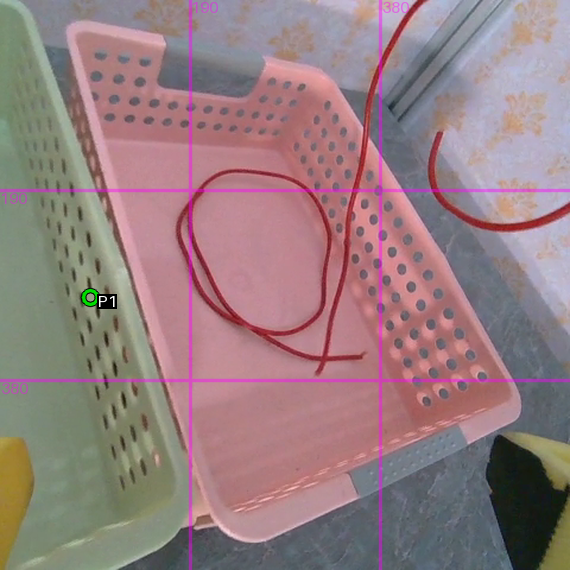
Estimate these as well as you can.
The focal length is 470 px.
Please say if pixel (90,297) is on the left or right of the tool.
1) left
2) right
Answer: 1)
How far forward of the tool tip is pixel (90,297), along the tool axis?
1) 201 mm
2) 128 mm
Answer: 2)
